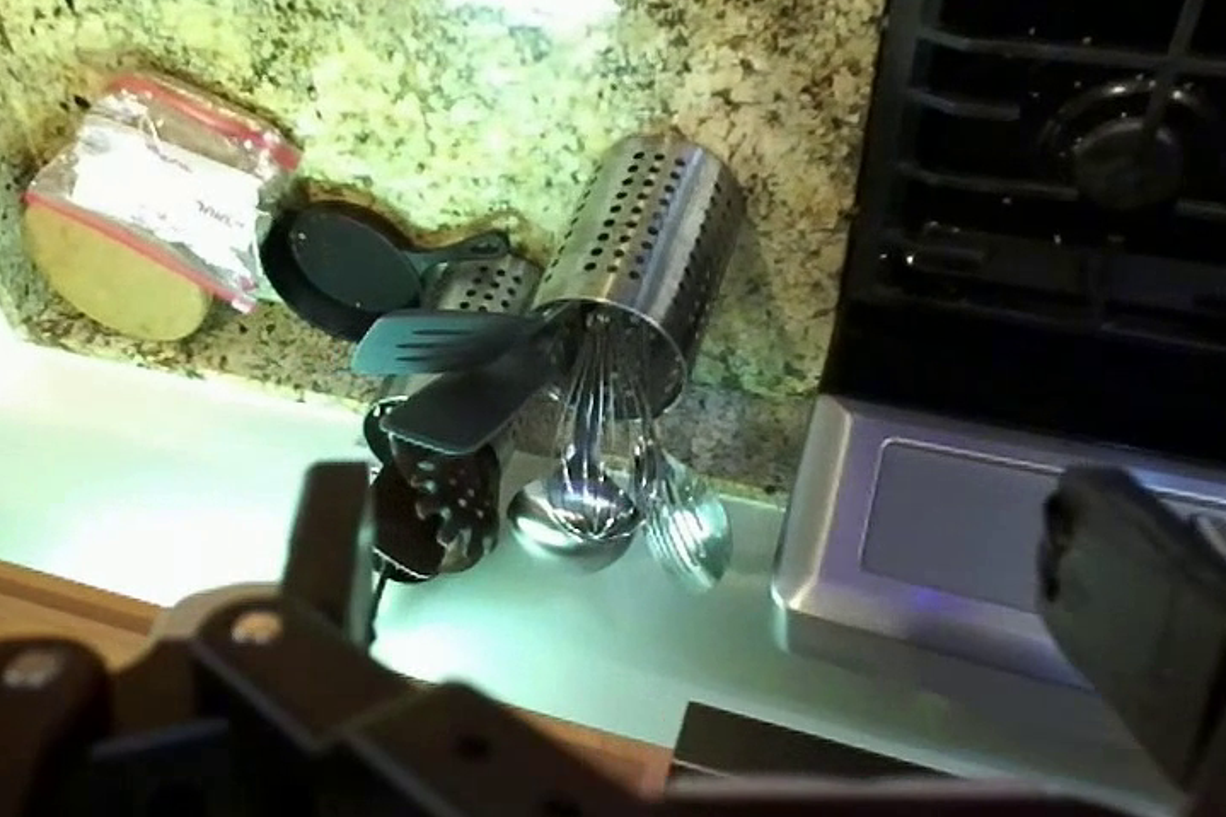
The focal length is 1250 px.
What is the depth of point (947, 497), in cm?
83.0
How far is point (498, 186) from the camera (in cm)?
101.7
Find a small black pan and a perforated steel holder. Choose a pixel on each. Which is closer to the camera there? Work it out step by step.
Small black pan: pixel (341, 260), depth ≈ 113.1 cm
Perforated steel holder: pixel (636, 268), depth ≈ 83.1 cm
Comparison: 83.1 < 113.1
Closer: perforated steel holder
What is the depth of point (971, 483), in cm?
83.4
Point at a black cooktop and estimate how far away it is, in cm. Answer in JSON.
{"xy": [1204, 256], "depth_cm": 83.2}
